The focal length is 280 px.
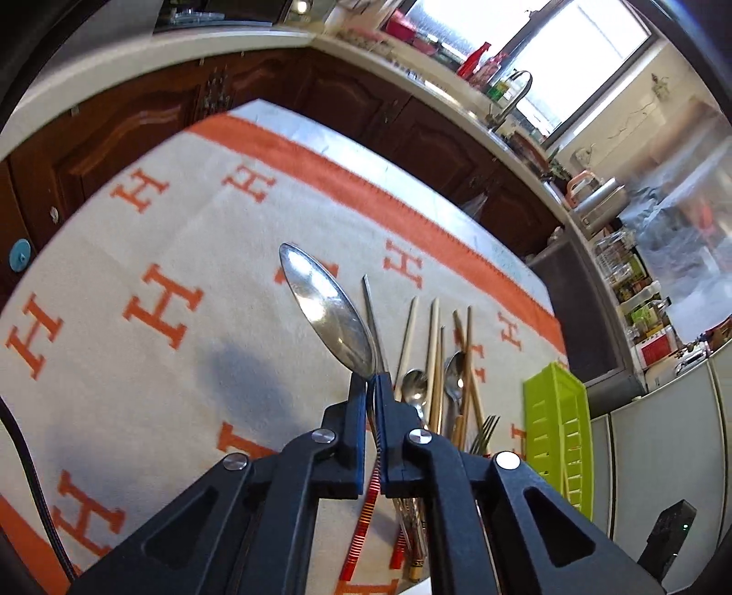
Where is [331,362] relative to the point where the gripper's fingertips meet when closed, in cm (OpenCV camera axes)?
(-2.2, 0.0, 5.8)

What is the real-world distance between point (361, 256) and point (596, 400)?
758 millimetres

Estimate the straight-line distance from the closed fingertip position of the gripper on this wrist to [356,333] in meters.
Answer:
0.026

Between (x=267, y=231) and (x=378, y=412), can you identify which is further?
(x=267, y=231)

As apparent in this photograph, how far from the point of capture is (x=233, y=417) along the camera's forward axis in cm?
13.9

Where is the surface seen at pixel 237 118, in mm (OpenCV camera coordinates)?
(-165, -251, 278)

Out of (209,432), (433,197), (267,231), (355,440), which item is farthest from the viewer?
(433,197)

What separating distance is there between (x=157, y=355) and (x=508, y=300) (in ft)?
1.356

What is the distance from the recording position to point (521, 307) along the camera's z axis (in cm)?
38.6

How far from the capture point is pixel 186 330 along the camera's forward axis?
0.147 meters

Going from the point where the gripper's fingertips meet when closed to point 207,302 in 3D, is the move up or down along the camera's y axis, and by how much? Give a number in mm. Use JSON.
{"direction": "up", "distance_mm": 40}

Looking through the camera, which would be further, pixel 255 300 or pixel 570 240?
pixel 570 240

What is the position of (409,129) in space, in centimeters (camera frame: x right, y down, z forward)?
(14.0, -55.8, 73.0)

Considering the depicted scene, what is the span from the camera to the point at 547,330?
410 mm

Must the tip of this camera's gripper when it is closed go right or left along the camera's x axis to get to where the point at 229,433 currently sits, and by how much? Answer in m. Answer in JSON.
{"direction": "left", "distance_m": 0.075}

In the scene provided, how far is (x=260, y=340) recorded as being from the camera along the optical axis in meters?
0.170

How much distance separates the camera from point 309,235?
23.7 centimetres

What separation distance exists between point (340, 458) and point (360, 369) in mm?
45

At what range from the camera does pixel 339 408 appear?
0.304 ft

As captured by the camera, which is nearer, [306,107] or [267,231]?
[267,231]

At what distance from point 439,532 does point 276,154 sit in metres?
0.340

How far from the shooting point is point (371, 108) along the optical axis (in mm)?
691

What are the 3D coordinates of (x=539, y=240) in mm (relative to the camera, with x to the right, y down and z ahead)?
(695, -280, 938)

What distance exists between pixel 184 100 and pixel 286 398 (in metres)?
0.495

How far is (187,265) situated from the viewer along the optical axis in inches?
6.53

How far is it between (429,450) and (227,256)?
0.601 feet

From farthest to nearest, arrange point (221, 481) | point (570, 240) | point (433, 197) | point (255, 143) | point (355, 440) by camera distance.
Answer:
point (570, 240) > point (433, 197) > point (255, 143) > point (355, 440) > point (221, 481)
